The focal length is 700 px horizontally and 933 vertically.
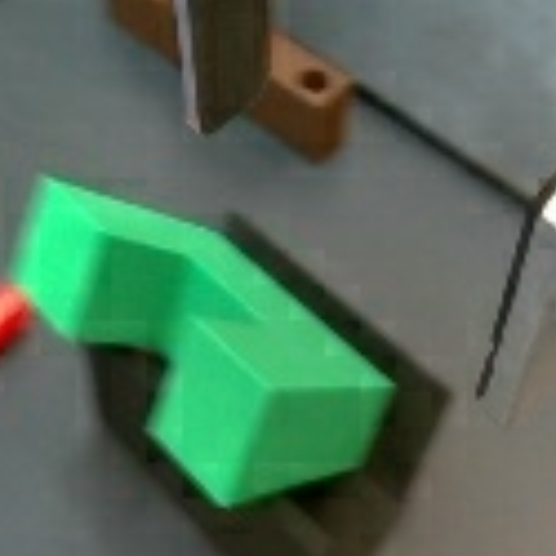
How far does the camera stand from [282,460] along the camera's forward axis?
0.702 feet

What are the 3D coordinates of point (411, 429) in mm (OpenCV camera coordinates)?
(53, 45, 273)

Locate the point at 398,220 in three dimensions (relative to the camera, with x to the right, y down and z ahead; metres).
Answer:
(0.066, -0.023, 0.384)

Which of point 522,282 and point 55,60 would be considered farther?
point 55,60

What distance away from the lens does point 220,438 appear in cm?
19.6

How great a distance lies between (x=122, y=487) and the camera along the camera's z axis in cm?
28.0

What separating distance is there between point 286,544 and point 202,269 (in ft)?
0.27

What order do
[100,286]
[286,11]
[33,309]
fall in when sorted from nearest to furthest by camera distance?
[100,286], [33,309], [286,11]

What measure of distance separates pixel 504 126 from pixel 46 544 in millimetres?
294

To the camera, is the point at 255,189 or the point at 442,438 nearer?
the point at 442,438

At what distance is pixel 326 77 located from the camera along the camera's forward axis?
15.95 inches

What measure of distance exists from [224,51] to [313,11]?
1.061 feet

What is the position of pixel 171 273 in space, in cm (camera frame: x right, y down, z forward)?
(-3.8, -0.1, 25.6)

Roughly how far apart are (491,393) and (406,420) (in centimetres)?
15.0

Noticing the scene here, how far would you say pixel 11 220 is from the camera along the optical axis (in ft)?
1.21

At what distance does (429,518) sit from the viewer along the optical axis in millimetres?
277

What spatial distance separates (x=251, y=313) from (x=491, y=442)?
125mm

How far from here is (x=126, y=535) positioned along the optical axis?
267 millimetres

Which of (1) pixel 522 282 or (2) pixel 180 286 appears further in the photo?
(2) pixel 180 286

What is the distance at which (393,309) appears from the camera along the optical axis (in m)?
0.34

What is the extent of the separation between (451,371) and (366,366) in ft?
0.22

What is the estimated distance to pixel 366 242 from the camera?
1.220 ft

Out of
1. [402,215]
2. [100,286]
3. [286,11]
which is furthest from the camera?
[286,11]
